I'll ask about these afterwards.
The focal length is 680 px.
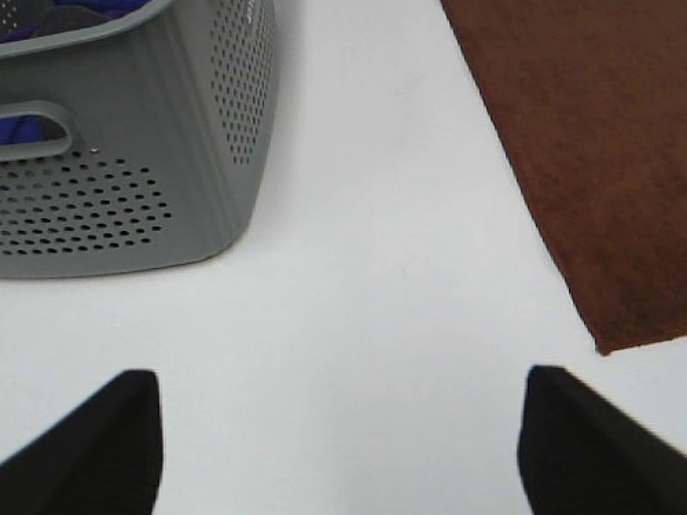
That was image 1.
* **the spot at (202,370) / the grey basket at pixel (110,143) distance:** 14.5 centimeters.
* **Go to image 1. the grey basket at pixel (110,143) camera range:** 37.1 centimeters.
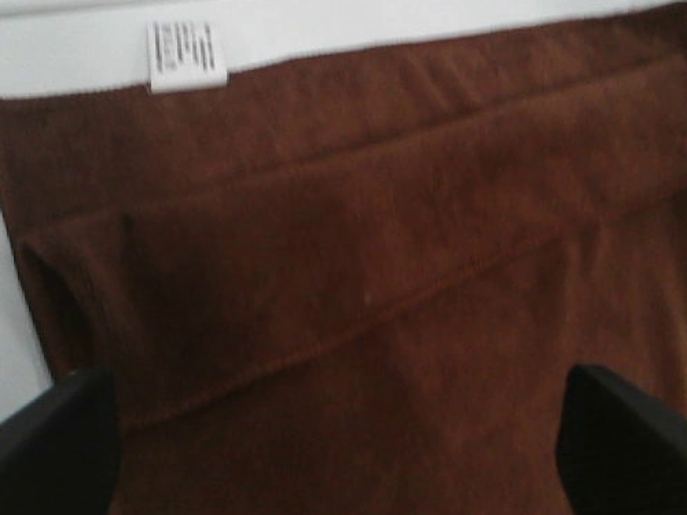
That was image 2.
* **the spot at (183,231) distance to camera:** 21.9 centimeters.
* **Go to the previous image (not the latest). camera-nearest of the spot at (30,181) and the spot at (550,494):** The spot at (550,494).
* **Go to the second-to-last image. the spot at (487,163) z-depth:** 49.7 centimeters.
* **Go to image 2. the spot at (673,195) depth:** 30.6 centimeters.
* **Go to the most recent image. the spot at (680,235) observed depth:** 29.8 centimeters.
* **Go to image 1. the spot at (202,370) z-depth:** 41.6 centimeters.
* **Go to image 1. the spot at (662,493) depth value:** 7.9 centimeters.
